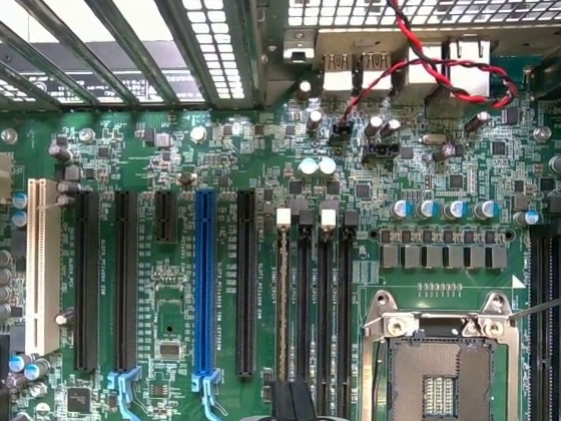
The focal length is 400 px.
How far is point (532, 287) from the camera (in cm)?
19.2
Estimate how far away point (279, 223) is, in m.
0.181
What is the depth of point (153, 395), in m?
0.201
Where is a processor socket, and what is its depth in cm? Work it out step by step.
Location: (436, 382)
Edges: (389, 395), (489, 397)
Apparent size = √((489 − 389)² + (397 − 395)²) = 100 px
Actual size ≈ 4.9 cm
Depth = focal length × actual size ÷ apparent size = 400 × 4.9 ÷ 100 = 19.6 cm
